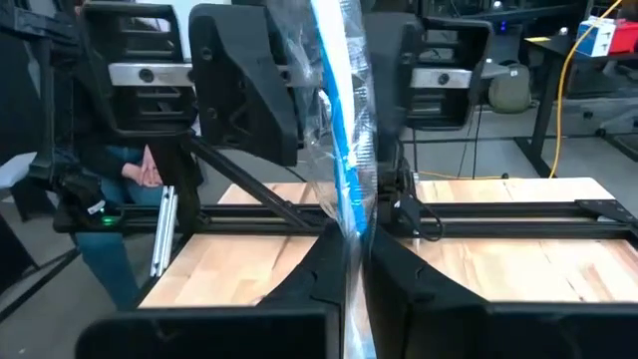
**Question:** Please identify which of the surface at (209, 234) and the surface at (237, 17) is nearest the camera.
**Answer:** the surface at (237, 17)

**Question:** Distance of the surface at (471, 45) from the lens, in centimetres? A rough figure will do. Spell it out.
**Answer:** sixteen centimetres

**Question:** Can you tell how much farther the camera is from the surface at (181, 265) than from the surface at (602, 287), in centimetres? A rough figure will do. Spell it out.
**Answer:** thirteen centimetres

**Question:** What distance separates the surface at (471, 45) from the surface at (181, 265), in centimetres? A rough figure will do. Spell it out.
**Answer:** fifty-four centimetres

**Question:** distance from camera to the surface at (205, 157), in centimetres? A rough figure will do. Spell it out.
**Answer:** fifty-three centimetres

